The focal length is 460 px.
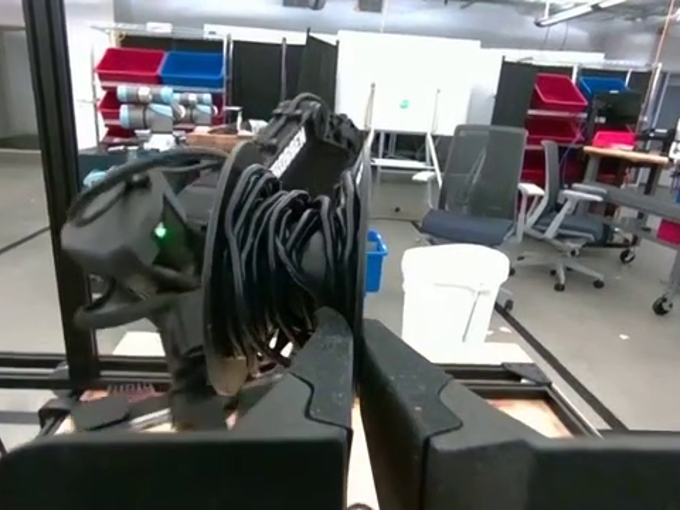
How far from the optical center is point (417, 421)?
0.063 meters

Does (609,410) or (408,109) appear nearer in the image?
(609,410)

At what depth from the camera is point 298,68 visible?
390.3 cm

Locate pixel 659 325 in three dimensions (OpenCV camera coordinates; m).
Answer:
(1.984, 0.437, 2.955)

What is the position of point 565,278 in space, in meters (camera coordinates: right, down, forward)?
(1.749, 0.182, 3.659)

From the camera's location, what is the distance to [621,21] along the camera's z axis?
524.8 cm

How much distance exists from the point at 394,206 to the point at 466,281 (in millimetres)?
3628

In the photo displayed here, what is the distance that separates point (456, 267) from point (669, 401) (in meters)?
1.257

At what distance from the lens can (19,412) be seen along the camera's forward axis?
1.673 metres

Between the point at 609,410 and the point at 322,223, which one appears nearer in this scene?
the point at 322,223

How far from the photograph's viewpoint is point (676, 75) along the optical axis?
4974 mm

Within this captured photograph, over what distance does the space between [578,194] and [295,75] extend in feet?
7.952

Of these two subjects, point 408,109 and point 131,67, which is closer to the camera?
point 131,67

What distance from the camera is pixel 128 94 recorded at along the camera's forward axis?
2.257 m

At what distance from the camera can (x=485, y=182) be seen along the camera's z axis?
301.2cm

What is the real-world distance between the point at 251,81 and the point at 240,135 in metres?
1.738

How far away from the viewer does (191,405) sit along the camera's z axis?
282mm

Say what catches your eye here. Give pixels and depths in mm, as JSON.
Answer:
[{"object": "coil", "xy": [278, 242], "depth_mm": 120}]
